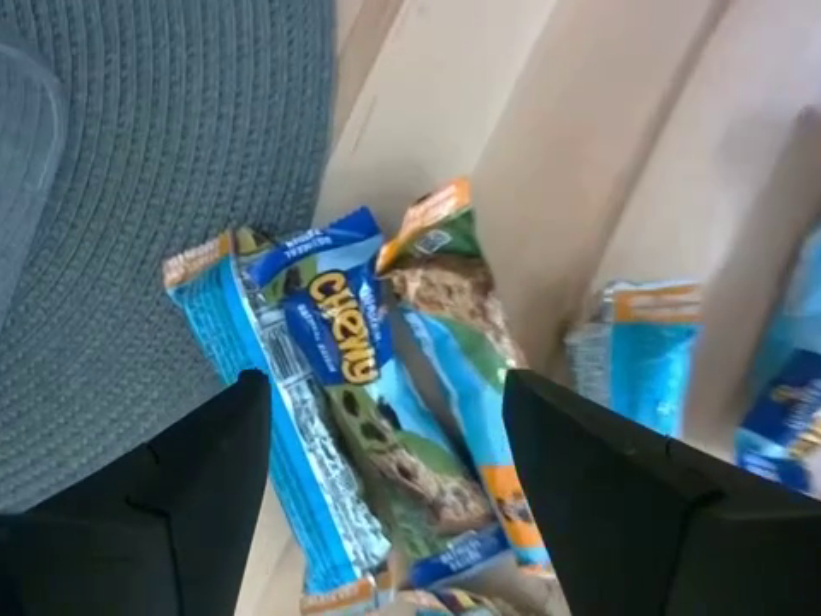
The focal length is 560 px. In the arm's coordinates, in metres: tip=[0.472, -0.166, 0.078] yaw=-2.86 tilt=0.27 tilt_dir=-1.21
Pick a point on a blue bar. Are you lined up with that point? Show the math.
Blue bar: pixel (336, 402)
Going straight down, the gripper lands at: (387, 349)
Gap right in the image ≈ -0.015 m
Gap up in the image ≈ -0.017 m
Image right, in the arm's axes = (cos(yaw), sin(yaw)) = (cos(-2.86), sin(-2.86)) = (-0.961, -0.278)
Image up, in the arm's axes = (-sin(yaw), cos(yaw)) = (0.278, -0.961)
Move = gap right * image right + gap up * image up = -0.015 * (-0.961, -0.278) + (-0.017) * (0.278, -0.961) = (0.010, 0.021) m
Goal = tip + move = (0.472, -0.166) + (0.010, 0.021) = (0.482, -0.145) m
Distance to move = sqrt(0.010^2 + 0.021^2) = 0.023 m
Lined up (within 0.02 m)? 0.023 >= 0.02, so no
